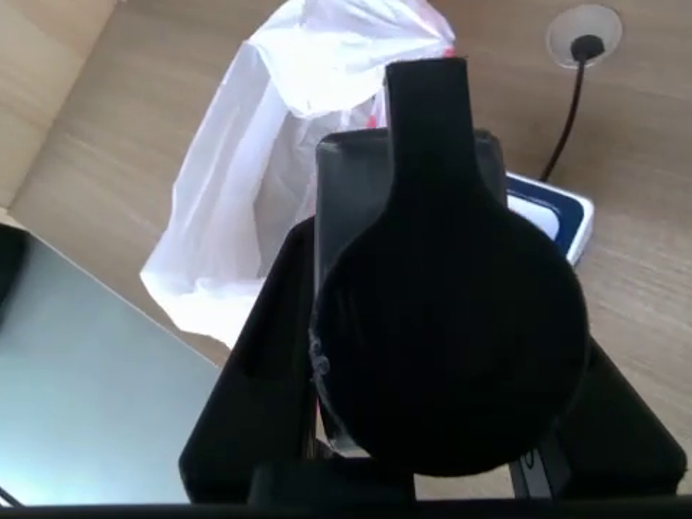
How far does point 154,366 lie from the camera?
1.403 m

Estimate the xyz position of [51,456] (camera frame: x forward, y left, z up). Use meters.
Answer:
(1.455, 0.908, -0.607)

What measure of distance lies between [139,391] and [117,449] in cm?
17.2

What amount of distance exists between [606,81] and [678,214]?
0.128 meters

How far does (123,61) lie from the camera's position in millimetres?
614

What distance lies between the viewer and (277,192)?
0.464m

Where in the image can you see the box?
[351,188]

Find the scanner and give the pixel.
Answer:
(552, 219)

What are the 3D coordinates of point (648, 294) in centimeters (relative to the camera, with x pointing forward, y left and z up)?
(34.3, -22.3, -2.6)

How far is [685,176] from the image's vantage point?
35.3 centimetres

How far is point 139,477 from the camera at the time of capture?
1324 millimetres

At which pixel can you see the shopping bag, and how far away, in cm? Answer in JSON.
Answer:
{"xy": [278, 173], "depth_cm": 46.7}

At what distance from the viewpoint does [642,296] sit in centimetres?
34.4

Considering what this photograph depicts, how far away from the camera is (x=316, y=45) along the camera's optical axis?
38.9cm

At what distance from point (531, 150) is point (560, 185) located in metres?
0.039

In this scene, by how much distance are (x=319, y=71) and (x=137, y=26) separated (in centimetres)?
37.3

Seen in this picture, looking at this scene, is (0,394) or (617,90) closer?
(617,90)

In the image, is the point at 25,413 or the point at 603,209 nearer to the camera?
the point at 603,209

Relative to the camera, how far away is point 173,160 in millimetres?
536

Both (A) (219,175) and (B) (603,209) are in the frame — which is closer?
(B) (603,209)
